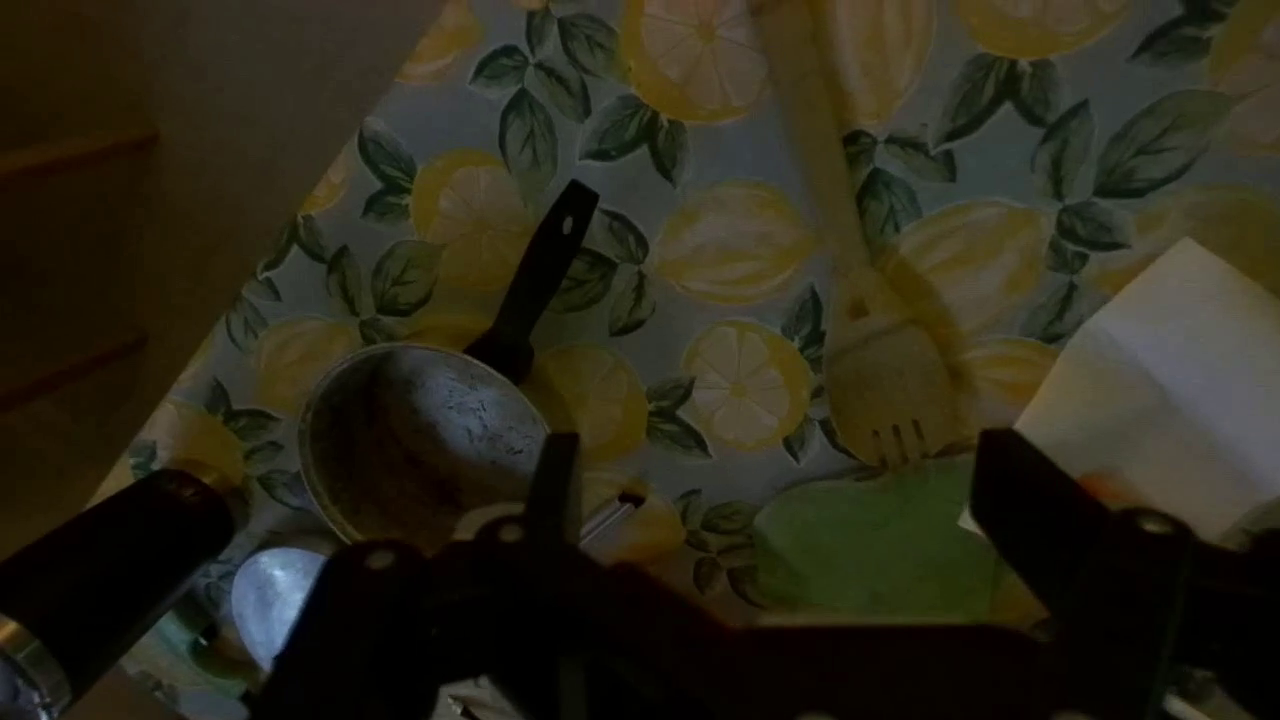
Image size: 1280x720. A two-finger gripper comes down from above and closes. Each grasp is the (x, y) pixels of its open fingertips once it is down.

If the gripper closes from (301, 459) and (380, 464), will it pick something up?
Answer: Yes

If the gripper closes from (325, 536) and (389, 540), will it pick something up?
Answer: No

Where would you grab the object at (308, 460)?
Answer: [[295, 418], [373, 420]]

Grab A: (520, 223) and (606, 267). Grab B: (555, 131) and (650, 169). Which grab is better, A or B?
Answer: A

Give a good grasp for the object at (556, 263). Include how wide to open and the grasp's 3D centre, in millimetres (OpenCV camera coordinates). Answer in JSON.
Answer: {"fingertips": [[514, 250], [584, 293]], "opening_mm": 43, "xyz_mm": [-51, -50, 392]}

